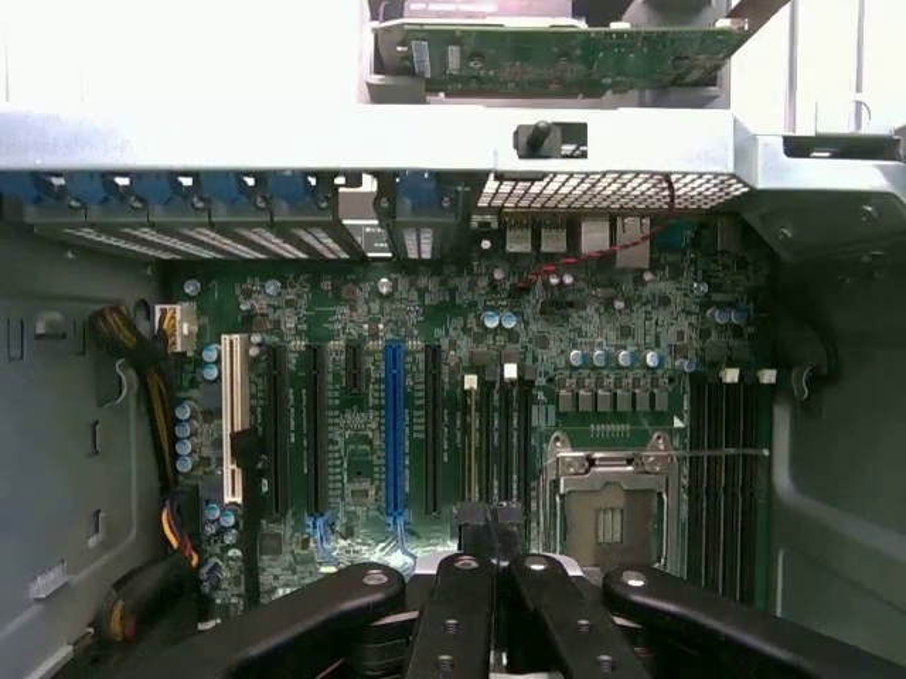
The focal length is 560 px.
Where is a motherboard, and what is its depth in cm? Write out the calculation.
Pixel: (530, 375)
Endpoints: (177, 425), (768, 405)
Span in pixels = sqrt((768 - 177)**2 + (425 - 405)**2) = 591 px
Real span ~ 31.6 cm
Distance = focal length * real span / span in pixels = 560 * 31.6 / 591 = 29.9 cm
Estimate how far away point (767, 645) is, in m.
0.080
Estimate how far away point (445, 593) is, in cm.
9.4
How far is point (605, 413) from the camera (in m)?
0.302
